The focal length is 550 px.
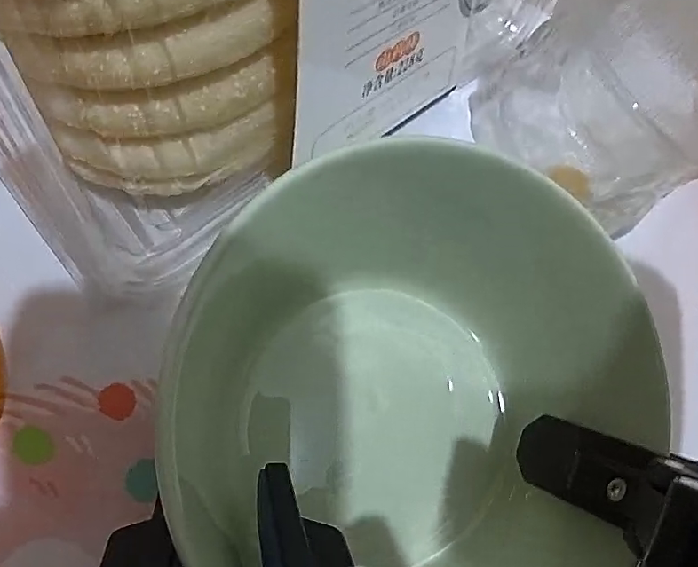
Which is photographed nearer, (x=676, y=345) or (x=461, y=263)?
(x=461, y=263)

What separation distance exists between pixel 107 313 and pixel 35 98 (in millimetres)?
65

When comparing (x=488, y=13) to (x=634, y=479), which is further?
(x=488, y=13)

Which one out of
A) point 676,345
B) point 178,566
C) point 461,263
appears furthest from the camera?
point 676,345

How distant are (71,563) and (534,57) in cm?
20.9

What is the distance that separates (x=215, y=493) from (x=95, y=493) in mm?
51

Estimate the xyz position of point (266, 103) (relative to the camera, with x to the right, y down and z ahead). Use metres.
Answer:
(-0.018, -0.044, 0.126)

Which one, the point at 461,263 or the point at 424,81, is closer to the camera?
the point at 461,263

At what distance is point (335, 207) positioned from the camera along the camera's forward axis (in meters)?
0.12

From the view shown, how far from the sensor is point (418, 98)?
0.17m

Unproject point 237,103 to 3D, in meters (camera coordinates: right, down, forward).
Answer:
(-0.024, -0.042, 0.119)

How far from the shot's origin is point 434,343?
0.16m

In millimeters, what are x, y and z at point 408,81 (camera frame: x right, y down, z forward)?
(20, -63, 162)

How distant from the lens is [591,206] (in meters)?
0.17

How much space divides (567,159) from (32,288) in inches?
6.61

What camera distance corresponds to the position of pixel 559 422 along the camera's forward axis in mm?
133

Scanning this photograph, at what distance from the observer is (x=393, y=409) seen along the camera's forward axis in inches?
5.90

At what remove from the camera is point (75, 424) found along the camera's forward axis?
0.433ft

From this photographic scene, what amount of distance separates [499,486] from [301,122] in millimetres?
115

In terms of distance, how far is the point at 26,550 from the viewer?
0.12 m

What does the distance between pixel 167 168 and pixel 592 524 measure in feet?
0.46

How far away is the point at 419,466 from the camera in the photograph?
0.487 feet

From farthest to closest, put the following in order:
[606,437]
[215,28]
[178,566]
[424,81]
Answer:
[424,81] → [606,437] → [215,28] → [178,566]
